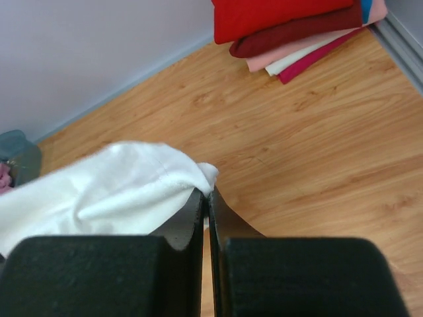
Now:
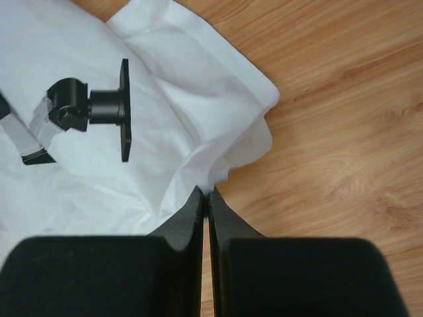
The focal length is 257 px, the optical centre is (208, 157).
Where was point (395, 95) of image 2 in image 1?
[387, 194]
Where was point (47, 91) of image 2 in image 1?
hidden
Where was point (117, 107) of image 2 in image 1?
hidden
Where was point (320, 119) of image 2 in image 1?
[338, 206]
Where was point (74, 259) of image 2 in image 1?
on the gripper
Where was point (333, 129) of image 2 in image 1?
[348, 213]
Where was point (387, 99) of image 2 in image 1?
[382, 197]
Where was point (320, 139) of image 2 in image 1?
[339, 219]
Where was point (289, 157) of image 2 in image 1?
[318, 230]
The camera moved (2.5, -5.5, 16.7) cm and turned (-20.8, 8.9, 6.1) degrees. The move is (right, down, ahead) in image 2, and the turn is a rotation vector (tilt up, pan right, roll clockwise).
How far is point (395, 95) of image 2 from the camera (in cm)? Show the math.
Same point in image 1: (387, 194)
Lens distortion: small
With the camera's turn undone = (387, 194) rotated by (20.8, -8.9, -6.1) degrees = (334, 84)
Parallax in x = 334 - 395 = -61 px
Pixels from centre = 334 - 208 = 126 px
Depth = (focal length * move right - pixels from centre * move ahead) / parallax = (257 * 2.5 - 126 * 16.7) / (-61) = (642.5 - 2104.2) / (-61) = -1461.7 / (-61) = 24.0 cm
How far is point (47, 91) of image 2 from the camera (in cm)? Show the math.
Same point in image 1: hidden, so can't triangulate
Estimated depth ~ 31.7 cm
